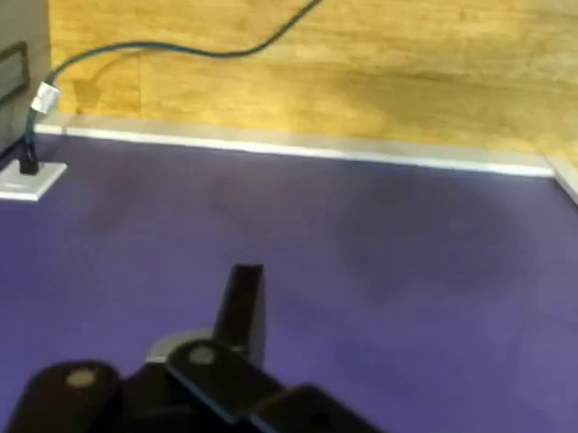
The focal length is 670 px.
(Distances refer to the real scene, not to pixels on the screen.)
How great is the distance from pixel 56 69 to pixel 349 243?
0.45 metres

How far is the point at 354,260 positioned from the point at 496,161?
0.36m

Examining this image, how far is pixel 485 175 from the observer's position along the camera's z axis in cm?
98.8

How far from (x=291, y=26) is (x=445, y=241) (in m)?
0.37

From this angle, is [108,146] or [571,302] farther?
[108,146]

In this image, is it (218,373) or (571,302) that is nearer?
(218,373)

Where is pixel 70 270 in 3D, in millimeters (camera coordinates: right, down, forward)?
(-215, 53, 676)

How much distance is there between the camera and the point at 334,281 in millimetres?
695

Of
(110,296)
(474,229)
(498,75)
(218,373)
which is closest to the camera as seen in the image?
(218,373)

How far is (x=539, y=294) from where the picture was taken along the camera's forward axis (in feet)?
2.33

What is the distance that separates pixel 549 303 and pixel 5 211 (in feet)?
1.98

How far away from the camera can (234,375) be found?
0.364ft

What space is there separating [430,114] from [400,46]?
4.38 inches

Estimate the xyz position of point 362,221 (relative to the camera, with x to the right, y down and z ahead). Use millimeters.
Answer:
(90, 6, 820)

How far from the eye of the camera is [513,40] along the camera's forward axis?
918 millimetres

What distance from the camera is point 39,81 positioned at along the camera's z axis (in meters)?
0.93

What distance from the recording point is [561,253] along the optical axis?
79.8 cm

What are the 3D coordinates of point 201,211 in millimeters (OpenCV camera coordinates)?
(-104, -5, 804)

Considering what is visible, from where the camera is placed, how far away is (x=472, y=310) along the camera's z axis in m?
0.67

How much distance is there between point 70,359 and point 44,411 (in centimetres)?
49.5

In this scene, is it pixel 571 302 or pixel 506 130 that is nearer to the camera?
pixel 571 302

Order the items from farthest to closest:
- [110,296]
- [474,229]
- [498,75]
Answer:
[498,75] > [474,229] > [110,296]

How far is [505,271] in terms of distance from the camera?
2.444ft
